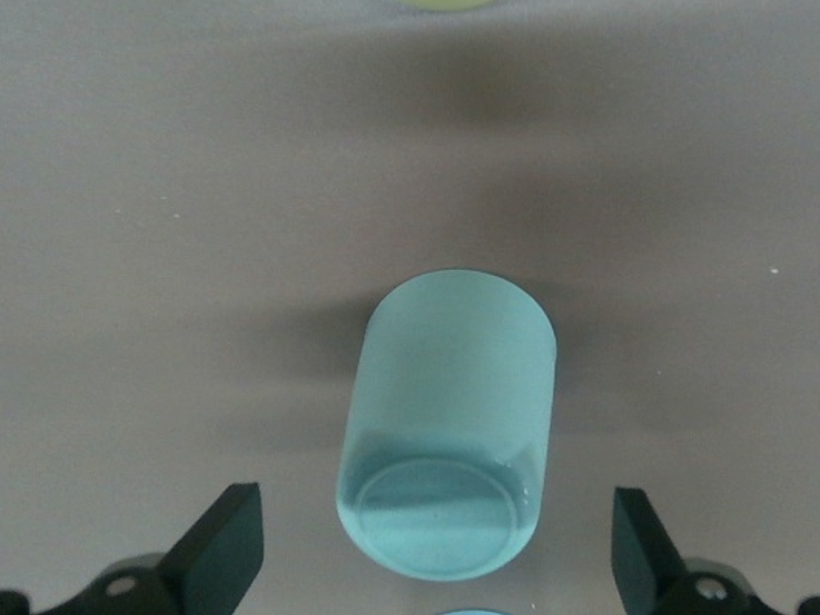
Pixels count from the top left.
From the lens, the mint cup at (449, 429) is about 15 cm away.
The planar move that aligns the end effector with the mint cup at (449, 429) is 0 cm to the right and 2 cm up.
